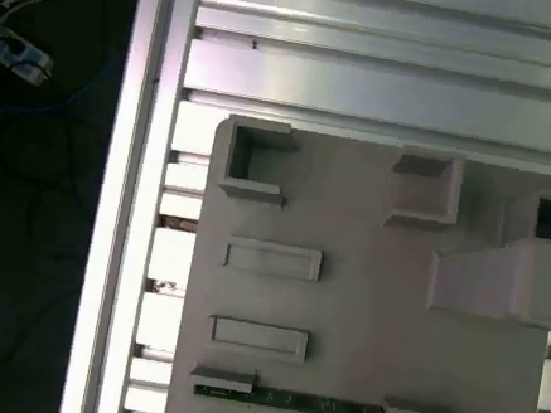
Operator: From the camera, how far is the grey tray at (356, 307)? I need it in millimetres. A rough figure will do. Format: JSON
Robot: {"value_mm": 288}
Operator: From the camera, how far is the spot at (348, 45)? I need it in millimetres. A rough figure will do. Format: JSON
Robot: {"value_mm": 318}
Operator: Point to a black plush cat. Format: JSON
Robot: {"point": null}
